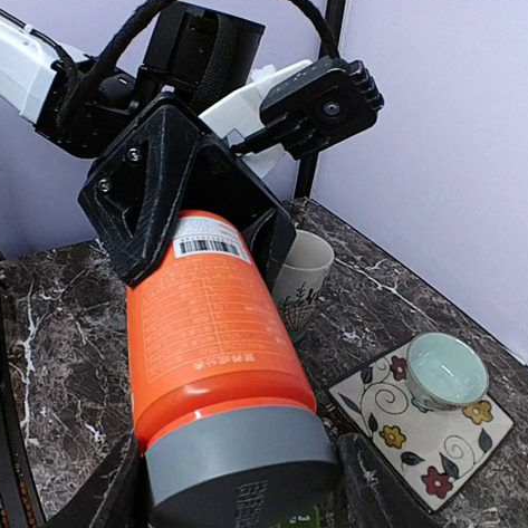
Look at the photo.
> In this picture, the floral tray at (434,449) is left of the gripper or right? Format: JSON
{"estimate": "right"}
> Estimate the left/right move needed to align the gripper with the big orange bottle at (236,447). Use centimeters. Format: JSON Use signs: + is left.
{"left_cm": 0.1}
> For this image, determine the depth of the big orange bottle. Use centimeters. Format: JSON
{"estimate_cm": 7.5}
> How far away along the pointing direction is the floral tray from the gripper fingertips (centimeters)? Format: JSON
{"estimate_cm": 18.6}
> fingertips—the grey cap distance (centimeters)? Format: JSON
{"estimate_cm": 2.5}
